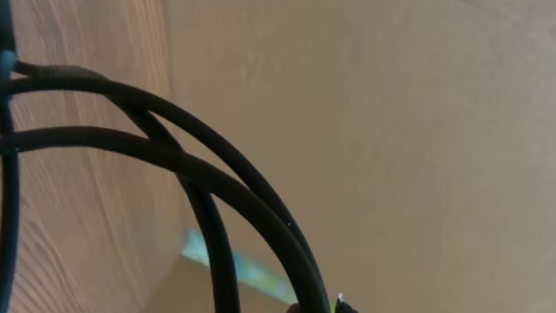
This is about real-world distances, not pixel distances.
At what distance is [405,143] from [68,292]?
494 mm

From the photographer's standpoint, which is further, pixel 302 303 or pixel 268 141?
pixel 268 141

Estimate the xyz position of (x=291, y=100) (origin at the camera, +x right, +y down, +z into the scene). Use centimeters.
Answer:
(1.9, -7.1, 59.5)

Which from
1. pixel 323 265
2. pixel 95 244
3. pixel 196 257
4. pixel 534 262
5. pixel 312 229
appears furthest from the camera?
pixel 196 257

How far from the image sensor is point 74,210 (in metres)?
0.586

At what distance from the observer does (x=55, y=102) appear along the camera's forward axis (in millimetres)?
483

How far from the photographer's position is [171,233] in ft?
2.989

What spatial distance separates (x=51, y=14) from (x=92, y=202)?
0.264m

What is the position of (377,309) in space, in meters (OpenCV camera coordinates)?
(0.190, 0.293, 0.855)

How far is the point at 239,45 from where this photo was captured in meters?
0.573

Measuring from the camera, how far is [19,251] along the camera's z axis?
0.525 meters

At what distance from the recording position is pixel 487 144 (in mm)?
498

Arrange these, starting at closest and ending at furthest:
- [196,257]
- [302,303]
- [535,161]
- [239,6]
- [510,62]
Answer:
[302,303]
[510,62]
[535,161]
[239,6]
[196,257]

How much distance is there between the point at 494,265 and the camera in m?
0.623

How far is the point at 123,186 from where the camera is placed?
67.4 centimetres

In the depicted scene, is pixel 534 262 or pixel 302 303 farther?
pixel 534 262

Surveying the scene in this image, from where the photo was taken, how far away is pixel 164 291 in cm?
96.4

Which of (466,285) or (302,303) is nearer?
(302,303)

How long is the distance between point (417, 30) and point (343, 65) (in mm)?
98

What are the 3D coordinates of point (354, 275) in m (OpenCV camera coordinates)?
(0.138, 0.213, 0.807)

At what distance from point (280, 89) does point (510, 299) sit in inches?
18.39

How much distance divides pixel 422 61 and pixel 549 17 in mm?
126

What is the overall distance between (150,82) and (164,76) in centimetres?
3.2
